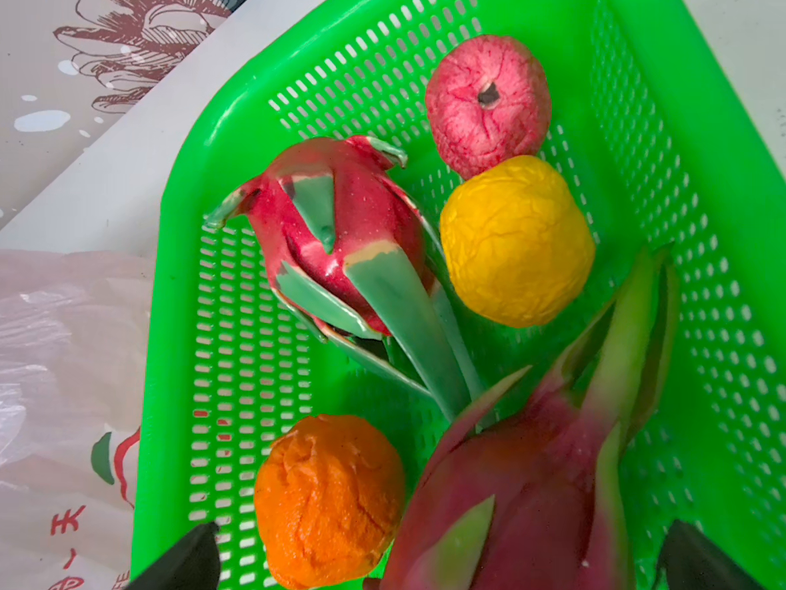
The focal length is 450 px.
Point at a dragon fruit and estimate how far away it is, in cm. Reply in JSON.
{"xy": [341, 227], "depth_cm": 21.3}
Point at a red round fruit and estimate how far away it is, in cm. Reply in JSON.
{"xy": [487, 86], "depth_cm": 21.3}
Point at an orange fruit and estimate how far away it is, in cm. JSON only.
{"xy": [332, 475], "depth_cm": 19.2}
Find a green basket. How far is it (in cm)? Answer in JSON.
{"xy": [785, 453], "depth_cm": 12.7}
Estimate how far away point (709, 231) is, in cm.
13.7
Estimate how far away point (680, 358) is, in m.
0.192
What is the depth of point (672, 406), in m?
0.194
